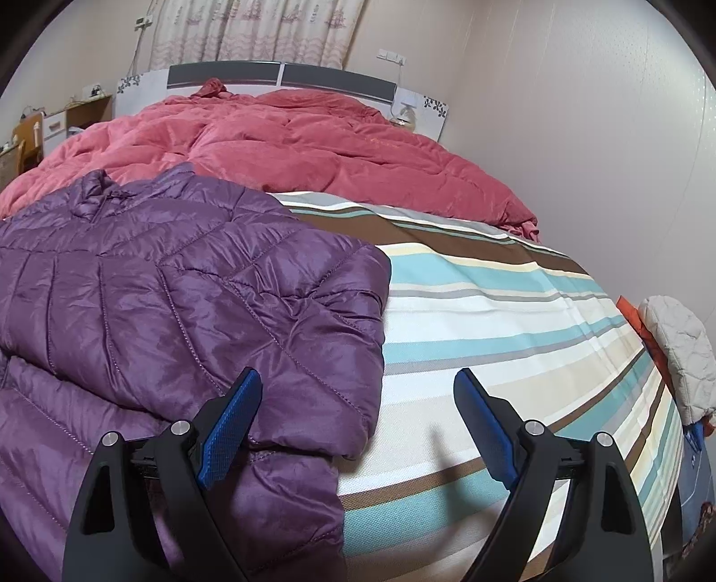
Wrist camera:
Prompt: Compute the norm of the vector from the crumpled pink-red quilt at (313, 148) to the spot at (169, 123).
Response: Roughly 41.0 cm.

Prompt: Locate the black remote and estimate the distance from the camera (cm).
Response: I can't tell, because I don't see any black remote.

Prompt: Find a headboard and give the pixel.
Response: (278, 76)

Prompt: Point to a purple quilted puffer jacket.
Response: (170, 296)

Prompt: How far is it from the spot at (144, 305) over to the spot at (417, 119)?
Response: 242.8 cm

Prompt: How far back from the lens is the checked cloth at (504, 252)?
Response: I don't see a checked cloth.

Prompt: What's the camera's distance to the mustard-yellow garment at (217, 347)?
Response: The camera can't see the mustard-yellow garment from here.

